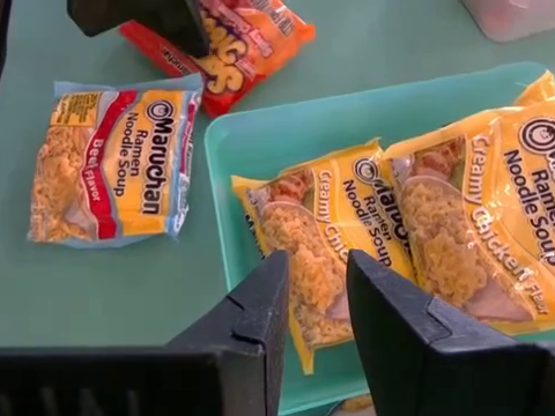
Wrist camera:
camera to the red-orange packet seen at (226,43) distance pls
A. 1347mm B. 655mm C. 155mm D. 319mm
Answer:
D
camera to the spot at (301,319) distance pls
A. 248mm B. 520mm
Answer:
A
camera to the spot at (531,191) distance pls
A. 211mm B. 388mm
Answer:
A
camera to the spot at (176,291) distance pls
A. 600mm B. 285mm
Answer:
B
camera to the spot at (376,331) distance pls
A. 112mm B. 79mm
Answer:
B
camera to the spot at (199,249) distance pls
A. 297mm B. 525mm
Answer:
A
